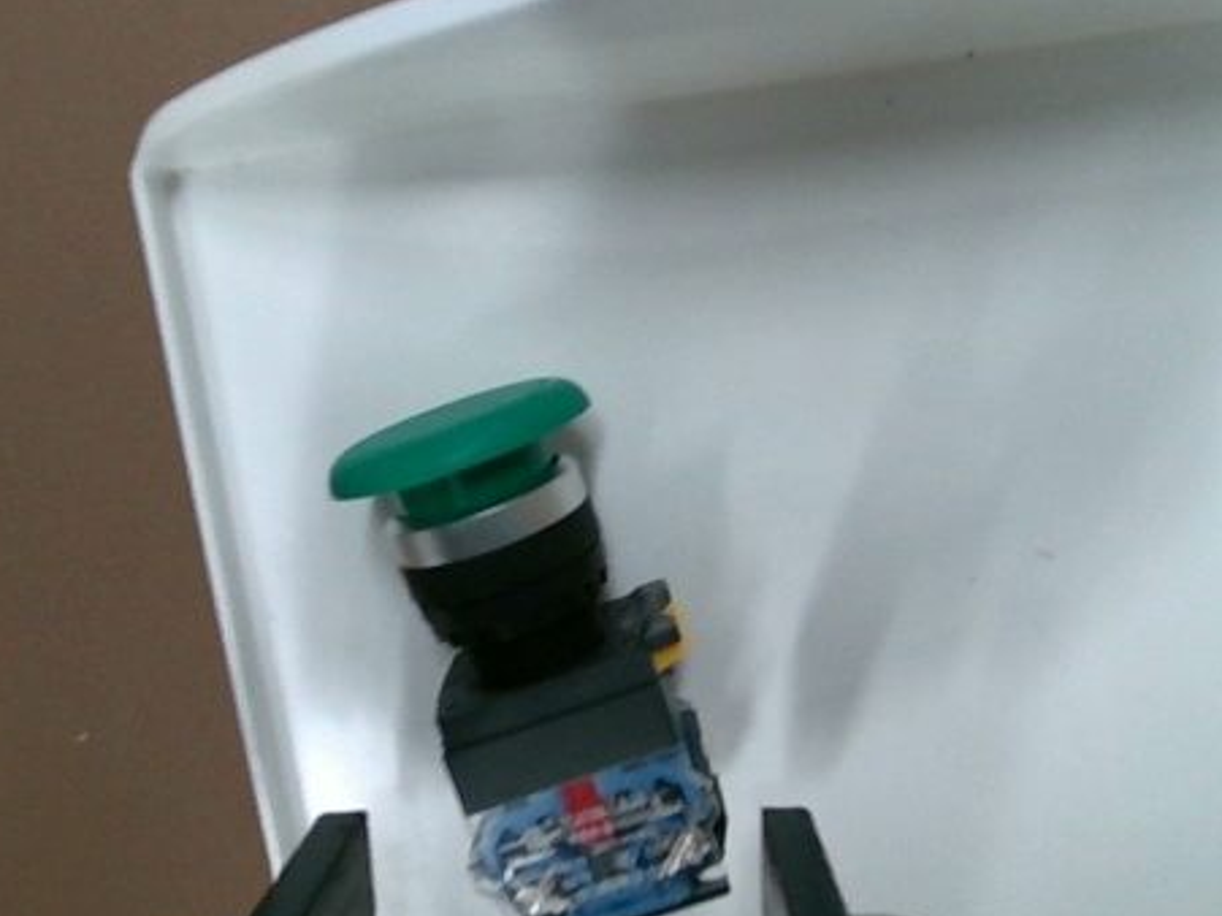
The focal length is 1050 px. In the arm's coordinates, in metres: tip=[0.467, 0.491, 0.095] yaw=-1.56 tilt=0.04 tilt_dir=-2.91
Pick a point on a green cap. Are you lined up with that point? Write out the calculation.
Green cap: pixel (459, 456)
Where the gripper would land: (572, 752)
Offset right in the picture ~ -0.019 m
Offset up in the picture ~ 0.058 m
Picture right, in the arm's axes = (cos(yaw), sin(yaw)) = (cos(-1.56), sin(-1.56)) = (0.011, -1.000)
Picture up, in the arm's axes = (-sin(yaw), cos(yaw)) = (1.000, 0.011)
Move = offset right * picture right + offset up * picture up = -0.019 * (0.011, -1.000) + 0.058 * (1.000, 0.011) = (0.058, 0.020) m
Target = tip + move = (0.467, 0.491) + (0.058, 0.020) = (0.525, 0.511) m
Distance to move = sqrt(0.058**2 + 0.020**2) = 0.061 m
Lined up (within 0.02 m)? 0.061 >= 0.02, so no
